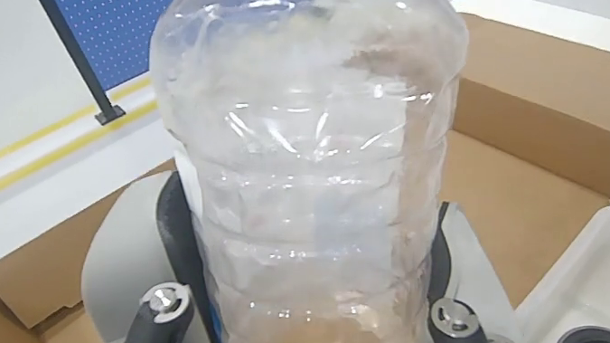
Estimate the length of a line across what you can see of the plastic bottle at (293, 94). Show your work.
Physical size ≈ 6.2 cm
Edges: (152, 77), (452, 115)
Apparent size = √((452 - 152)² + (115 - 77)²) = 302 px
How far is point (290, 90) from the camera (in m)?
0.078
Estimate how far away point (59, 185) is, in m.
1.907
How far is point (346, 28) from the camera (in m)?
0.077
